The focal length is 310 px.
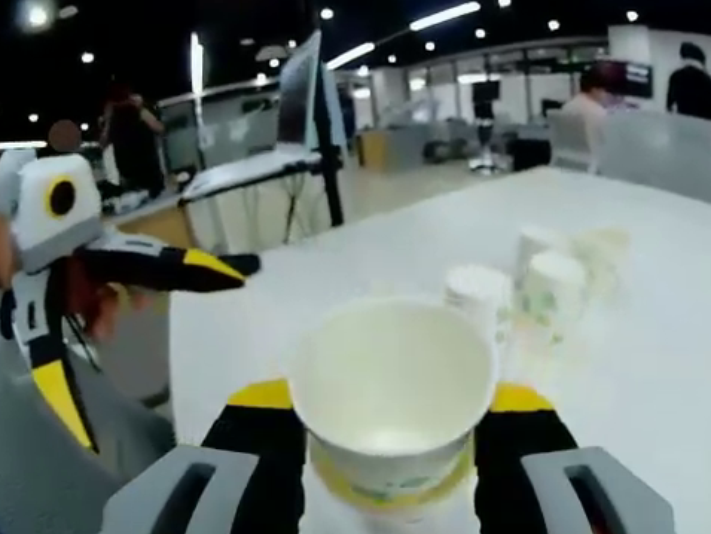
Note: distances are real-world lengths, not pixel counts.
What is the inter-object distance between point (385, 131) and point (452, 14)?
7.153ft

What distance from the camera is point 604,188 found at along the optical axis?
68.2cm

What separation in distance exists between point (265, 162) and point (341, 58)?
17.845 ft

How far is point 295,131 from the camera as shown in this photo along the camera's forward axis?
617 millimetres

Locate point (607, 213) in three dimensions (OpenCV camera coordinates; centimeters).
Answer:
(53.1, -10.4, 50.4)

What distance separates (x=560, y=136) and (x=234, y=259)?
2312 millimetres

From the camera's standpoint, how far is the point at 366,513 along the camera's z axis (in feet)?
0.502

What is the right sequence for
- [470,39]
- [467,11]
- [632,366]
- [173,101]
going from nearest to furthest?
[632,366] → [467,11] → [470,39] → [173,101]

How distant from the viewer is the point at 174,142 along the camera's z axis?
4828 millimetres

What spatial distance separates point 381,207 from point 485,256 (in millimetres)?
3055

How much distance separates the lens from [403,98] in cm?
487.7

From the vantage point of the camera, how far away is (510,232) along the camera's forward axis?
49.4 centimetres

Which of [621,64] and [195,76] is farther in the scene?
[195,76]

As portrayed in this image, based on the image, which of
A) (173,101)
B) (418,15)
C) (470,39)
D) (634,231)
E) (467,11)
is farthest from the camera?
(173,101)

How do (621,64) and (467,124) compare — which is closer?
(621,64)

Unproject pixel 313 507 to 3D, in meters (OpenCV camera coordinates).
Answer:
(-0.032, 0.157, 0.160)

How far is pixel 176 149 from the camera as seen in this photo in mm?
4884

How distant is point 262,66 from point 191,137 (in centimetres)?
188.6

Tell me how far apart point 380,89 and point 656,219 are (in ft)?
17.721

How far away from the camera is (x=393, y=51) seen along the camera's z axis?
4.519 metres

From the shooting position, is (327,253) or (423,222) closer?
(327,253)

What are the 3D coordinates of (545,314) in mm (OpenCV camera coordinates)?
(153, 42, 222)

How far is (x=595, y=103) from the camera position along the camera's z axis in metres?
1.411
